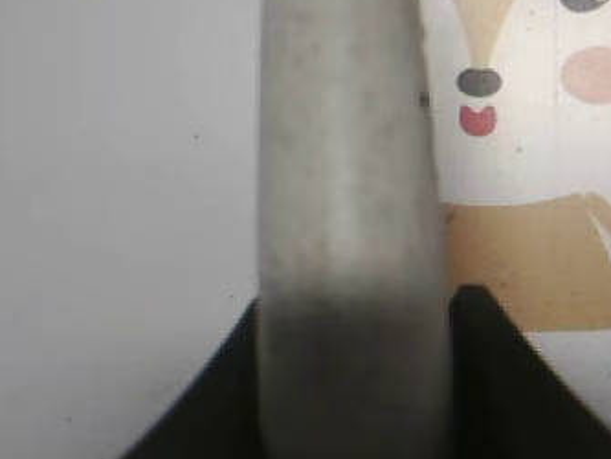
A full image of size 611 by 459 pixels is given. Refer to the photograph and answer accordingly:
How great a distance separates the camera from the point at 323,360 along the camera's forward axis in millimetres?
89

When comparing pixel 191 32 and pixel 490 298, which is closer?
pixel 490 298

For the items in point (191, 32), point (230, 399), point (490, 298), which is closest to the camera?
point (230, 399)

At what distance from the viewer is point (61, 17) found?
188 millimetres

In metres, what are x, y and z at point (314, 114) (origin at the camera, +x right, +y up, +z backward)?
(0.001, 0.012, -0.095)

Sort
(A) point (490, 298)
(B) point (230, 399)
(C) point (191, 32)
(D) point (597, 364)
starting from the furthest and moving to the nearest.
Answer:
(C) point (191, 32), (D) point (597, 364), (A) point (490, 298), (B) point (230, 399)

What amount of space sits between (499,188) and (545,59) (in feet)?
0.083

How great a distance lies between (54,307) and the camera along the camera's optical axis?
18.8cm

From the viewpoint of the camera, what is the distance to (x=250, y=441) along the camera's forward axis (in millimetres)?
87

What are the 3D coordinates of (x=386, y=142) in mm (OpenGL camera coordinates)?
(8, 9, -93)

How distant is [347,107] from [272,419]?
3.3 cm

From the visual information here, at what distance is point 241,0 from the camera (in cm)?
17.7

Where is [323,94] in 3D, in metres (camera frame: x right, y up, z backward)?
(0.002, 0.014, -0.095)

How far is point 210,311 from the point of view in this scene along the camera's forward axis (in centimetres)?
17.9

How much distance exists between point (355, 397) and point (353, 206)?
19 mm

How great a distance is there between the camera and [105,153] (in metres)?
0.185

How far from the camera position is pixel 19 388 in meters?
0.190

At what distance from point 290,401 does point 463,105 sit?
0.297 ft

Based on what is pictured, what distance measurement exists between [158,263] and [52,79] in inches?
1.74

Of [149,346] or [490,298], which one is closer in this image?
[490,298]

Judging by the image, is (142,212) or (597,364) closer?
(597,364)

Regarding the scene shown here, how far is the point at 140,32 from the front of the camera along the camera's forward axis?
7.21 inches
